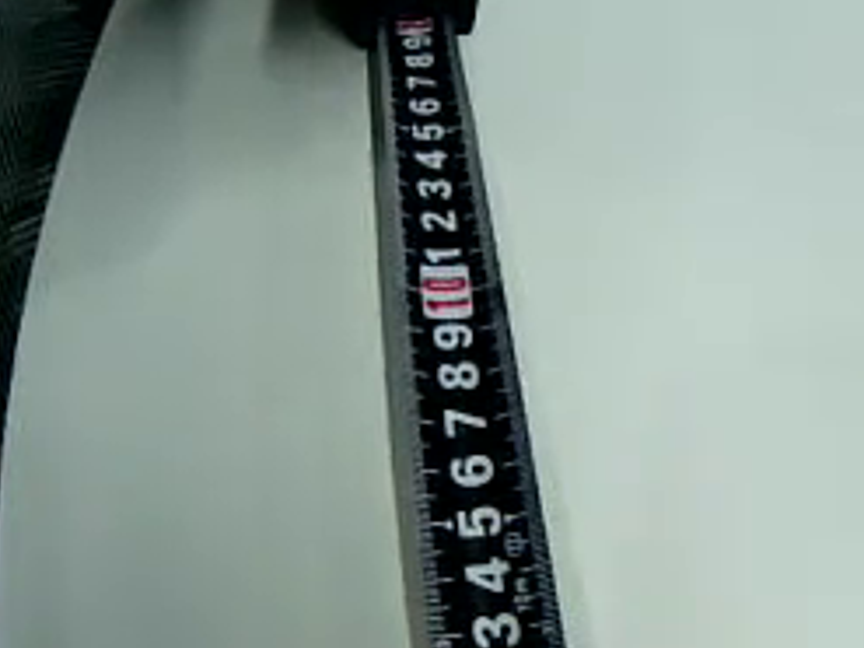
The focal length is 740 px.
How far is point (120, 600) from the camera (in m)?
0.140
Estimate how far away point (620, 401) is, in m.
0.154
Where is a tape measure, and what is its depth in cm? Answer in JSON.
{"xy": [477, 544], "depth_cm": 12.8}
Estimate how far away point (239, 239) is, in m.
0.177
